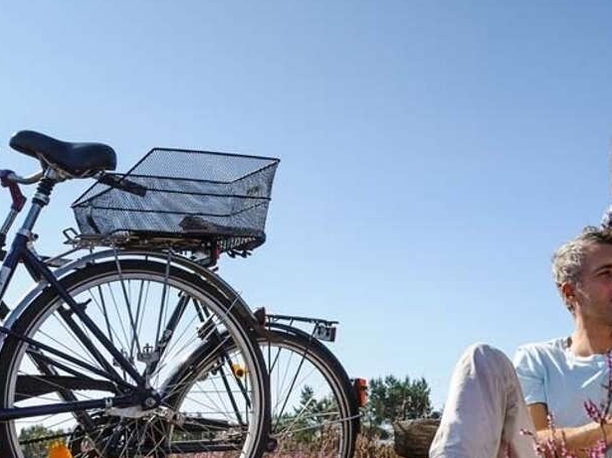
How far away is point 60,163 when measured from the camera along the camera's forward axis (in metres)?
4.15

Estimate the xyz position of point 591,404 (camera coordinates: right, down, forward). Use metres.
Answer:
(0.63, 0.39, 2.15)

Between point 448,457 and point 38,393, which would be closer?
point 448,457

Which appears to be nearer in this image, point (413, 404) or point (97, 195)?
point (97, 195)

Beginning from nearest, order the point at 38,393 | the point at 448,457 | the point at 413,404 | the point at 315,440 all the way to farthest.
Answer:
the point at 448,457, the point at 38,393, the point at 315,440, the point at 413,404

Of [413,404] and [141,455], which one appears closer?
[141,455]

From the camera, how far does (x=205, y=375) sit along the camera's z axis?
4331 mm

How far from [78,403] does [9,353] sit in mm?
355

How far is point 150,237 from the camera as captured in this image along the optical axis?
4403 mm

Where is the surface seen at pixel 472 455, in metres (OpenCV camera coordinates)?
(0.52, 0.71, 3.02)

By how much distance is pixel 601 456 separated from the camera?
207 centimetres

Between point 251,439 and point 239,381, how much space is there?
30 cm

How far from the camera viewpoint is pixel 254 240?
182 inches

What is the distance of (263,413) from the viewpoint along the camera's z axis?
4.29 metres

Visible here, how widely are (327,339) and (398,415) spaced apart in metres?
5.34

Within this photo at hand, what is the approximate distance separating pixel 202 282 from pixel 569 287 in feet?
5.12

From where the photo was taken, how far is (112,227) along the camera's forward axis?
429cm

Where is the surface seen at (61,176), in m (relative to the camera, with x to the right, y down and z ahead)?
(-1.04, -0.22, 4.18)

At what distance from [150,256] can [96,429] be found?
77cm

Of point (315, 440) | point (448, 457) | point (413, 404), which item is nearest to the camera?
point (448, 457)

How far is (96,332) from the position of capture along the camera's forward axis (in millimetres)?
4079

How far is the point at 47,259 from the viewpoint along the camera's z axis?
13.7ft

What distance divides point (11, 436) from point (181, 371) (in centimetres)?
78
